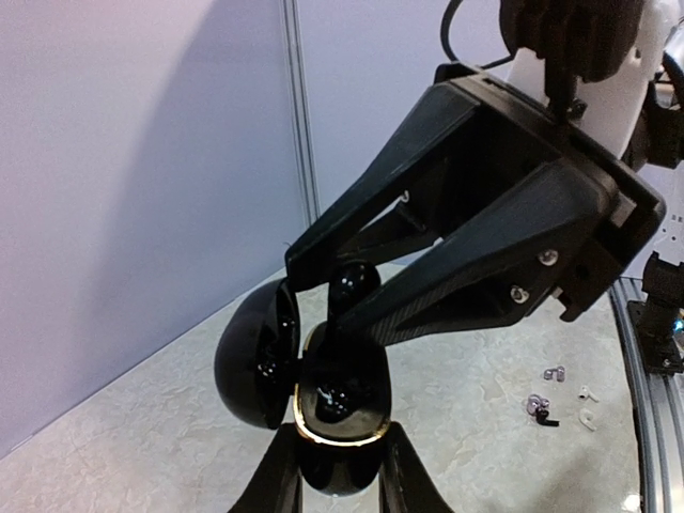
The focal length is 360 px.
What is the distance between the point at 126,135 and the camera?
1.604ft

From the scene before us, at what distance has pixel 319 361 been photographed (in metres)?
0.087

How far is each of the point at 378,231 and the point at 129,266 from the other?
1.738ft

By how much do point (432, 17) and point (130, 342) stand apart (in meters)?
0.840

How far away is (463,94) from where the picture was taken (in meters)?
0.108

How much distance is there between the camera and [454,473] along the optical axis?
1.012 ft

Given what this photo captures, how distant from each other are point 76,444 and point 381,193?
0.520 m

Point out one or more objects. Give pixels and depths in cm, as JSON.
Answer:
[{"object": "black earbud", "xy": [353, 286], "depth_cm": 10.2}, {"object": "open case", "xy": [340, 412], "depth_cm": 7.5}]

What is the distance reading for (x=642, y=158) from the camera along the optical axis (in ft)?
0.475

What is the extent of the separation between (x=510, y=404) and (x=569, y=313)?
0.331 meters

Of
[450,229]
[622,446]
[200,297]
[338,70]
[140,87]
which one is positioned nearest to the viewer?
[450,229]

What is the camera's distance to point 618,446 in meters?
0.280

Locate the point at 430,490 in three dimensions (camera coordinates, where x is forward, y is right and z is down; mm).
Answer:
(62, 19, 49)

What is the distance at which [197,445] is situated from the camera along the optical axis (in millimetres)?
369

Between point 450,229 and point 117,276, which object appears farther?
point 117,276

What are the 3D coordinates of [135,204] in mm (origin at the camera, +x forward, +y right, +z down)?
(523, -330, -75)

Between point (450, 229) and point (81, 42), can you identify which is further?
point (81, 42)

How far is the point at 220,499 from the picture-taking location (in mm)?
299
